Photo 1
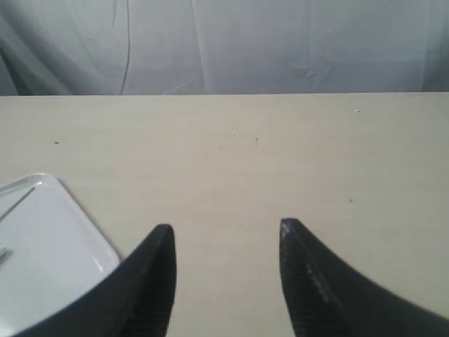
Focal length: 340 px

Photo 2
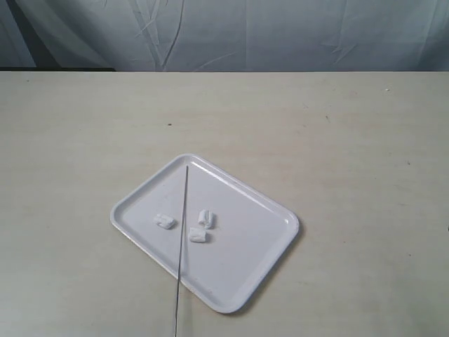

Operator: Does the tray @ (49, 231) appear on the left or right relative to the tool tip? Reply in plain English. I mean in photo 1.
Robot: Left!
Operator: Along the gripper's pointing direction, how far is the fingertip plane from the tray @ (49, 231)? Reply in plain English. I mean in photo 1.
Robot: Close to 23.6cm.
